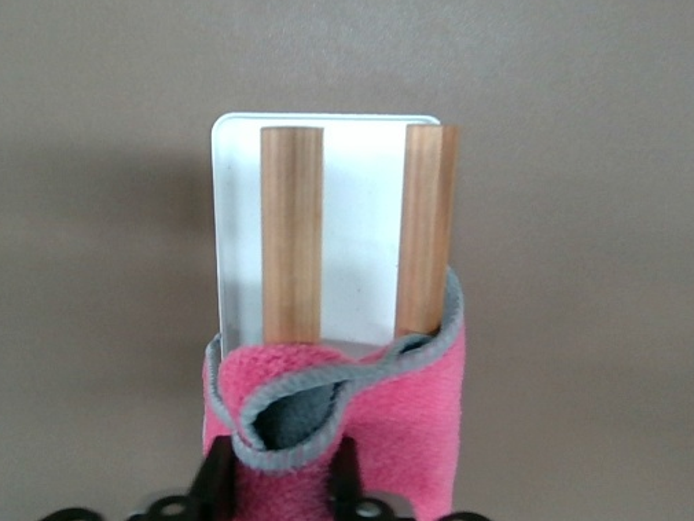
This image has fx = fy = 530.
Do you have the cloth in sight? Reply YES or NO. YES
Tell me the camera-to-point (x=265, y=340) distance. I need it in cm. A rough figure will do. about 15 cm
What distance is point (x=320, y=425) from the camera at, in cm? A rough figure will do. about 13 cm
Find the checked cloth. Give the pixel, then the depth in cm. not in frame
